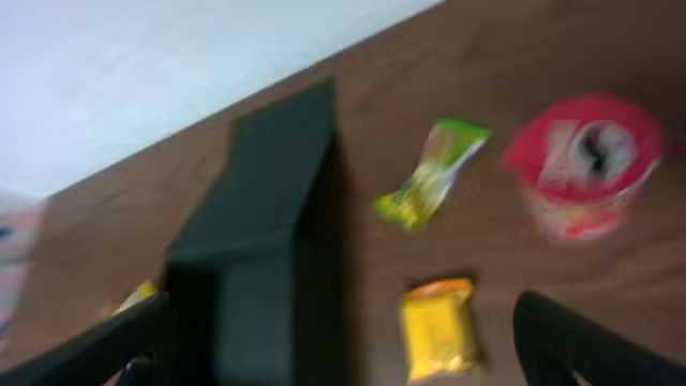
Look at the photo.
Query: tcp to the green packet at <405, 207> along the approach axis, how far
Result: 21 centimeters.
Query: how far left right up down to get on the yellow packet at <442, 350>
Result: Right: 8 centimeters, then down: 16 centimeters.
Query: The green packet at <405, 207> sideways from the fingers: how far?
Result: Right: 6 centimeters.
Query: How far away along the pointing direction is the yellow packet at <442, 350> from the gripper fingertips?
Result: 13 centimeters.
